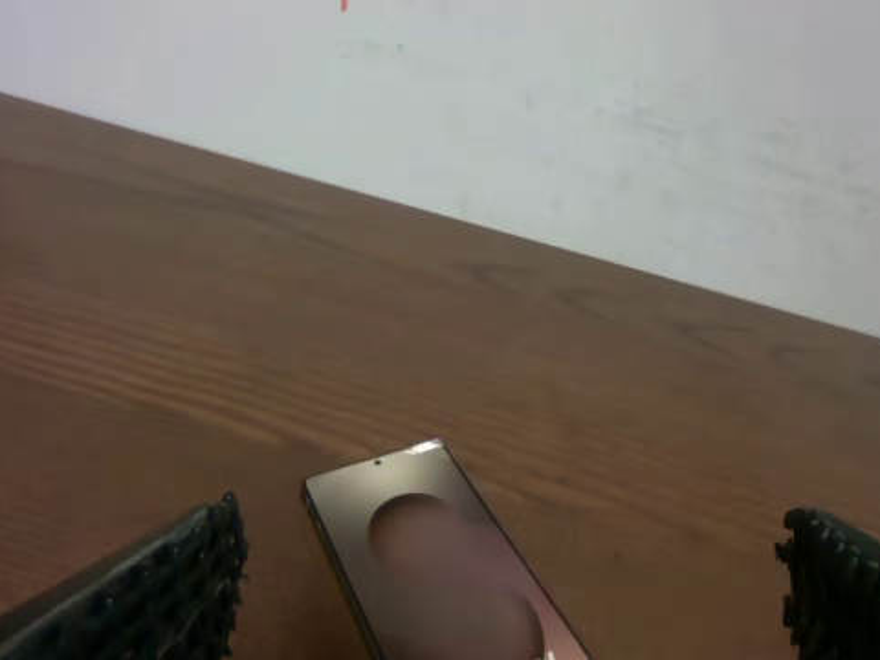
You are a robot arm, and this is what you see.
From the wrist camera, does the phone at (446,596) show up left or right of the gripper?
Left.
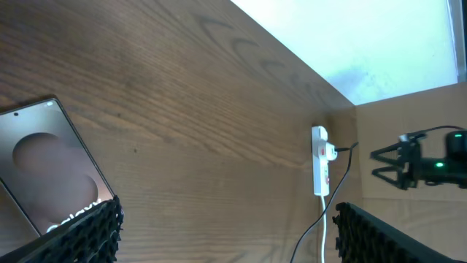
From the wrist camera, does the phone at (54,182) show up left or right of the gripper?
Left.
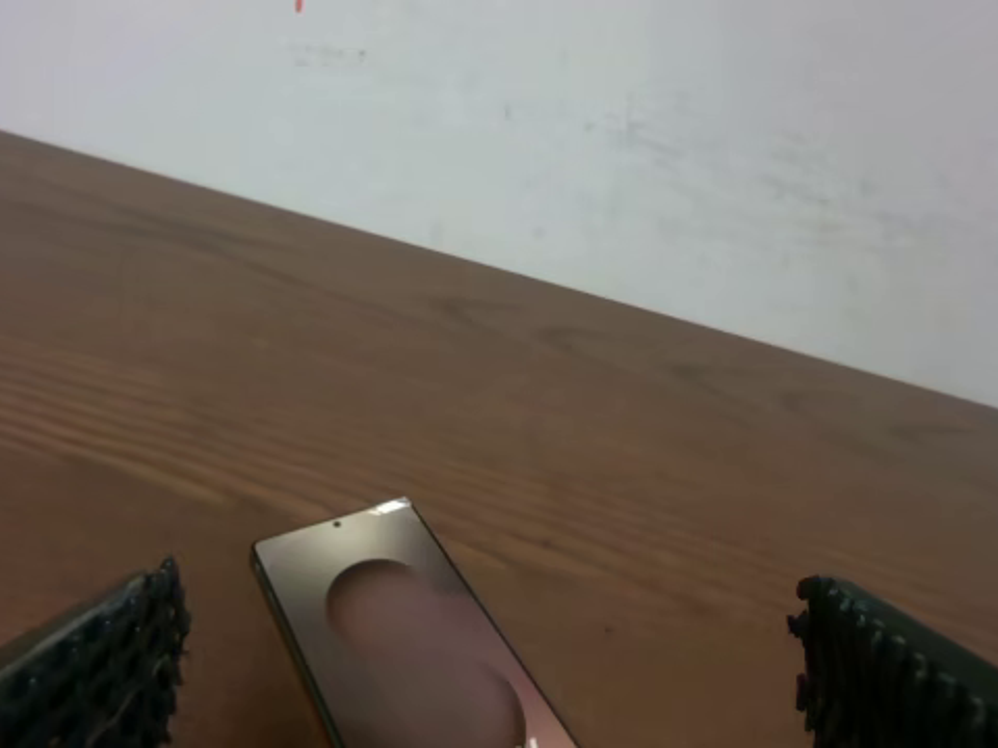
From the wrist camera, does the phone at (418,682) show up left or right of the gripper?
Left.
